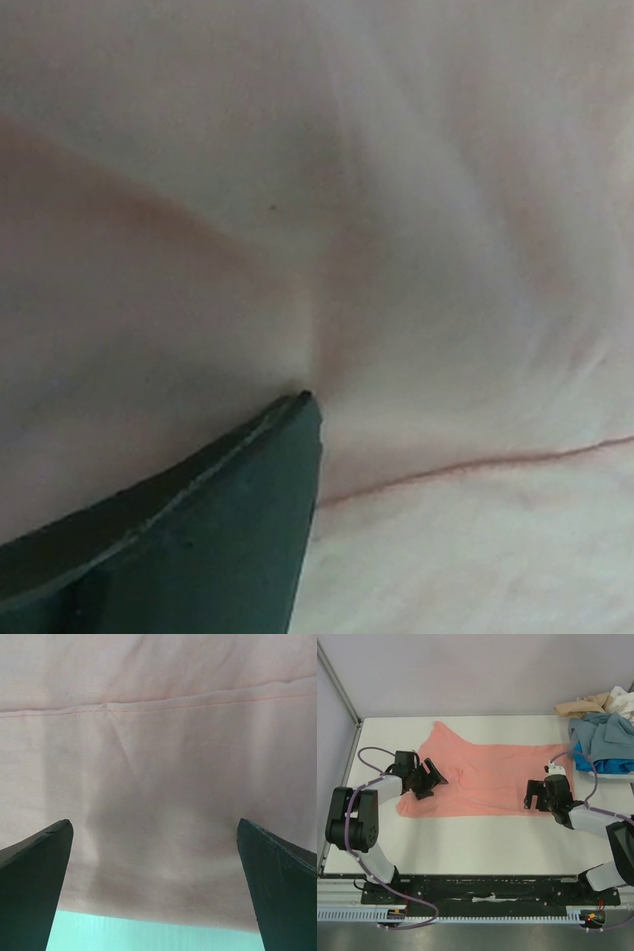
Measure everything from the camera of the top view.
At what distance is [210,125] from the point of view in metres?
0.12

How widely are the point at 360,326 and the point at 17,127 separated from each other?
56 mm

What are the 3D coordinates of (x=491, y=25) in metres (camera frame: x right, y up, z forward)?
(0.027, 0.046, 0.138)

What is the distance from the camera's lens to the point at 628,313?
170 millimetres

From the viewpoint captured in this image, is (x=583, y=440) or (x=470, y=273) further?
(x=583, y=440)

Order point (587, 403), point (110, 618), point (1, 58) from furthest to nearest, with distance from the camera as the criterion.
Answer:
point (587, 403), point (1, 58), point (110, 618)

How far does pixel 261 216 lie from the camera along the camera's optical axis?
134 millimetres

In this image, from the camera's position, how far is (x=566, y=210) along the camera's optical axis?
0.16 m

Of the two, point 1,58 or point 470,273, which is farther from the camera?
point 470,273

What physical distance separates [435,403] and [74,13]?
0.08 metres

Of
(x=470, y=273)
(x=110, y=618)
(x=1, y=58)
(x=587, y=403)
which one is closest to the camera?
(x=110, y=618)

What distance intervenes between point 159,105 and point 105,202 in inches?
0.60

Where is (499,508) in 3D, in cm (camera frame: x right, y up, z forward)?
(3.7, -3.9, 17.9)

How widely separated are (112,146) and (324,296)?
0.04 metres

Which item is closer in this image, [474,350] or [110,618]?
[110,618]

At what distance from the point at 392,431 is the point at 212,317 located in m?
0.04

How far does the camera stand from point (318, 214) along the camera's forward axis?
13.6cm

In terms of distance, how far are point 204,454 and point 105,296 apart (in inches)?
1.09

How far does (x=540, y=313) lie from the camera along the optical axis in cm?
15.9

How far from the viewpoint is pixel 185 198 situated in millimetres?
129

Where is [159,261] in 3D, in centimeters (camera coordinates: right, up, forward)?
(-2.1, 0.8, 13.3)

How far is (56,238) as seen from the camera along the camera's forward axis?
0.13 m

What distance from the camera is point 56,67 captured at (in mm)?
117
